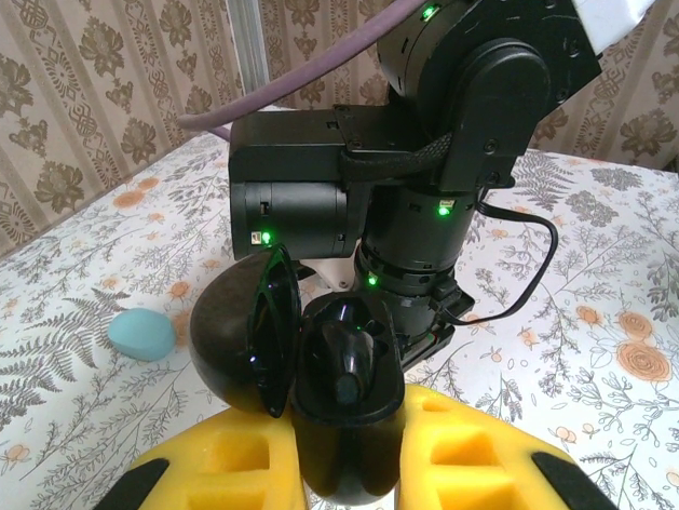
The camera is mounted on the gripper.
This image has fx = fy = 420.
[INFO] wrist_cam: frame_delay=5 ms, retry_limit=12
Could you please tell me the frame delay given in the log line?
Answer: The frame delay in the log line is 5 ms.
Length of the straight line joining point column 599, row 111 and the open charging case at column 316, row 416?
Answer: 70.6 centimetres
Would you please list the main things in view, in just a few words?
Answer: Black robot arm, yellow gripper jaws, glossy black open case, blue rounded object, purple cable, floral tablecloth, patterned wallpaper
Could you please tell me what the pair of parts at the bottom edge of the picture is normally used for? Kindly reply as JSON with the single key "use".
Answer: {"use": "gripping and holding objects"}
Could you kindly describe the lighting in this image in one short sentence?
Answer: The scene is brightly and fairly evenly lit, with some reflections on the shiny dark surfaces.
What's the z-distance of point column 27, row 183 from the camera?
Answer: 52.6 centimetres
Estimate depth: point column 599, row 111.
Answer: 60.8 centimetres
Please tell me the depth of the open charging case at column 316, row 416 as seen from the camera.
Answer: 6.6 centimetres
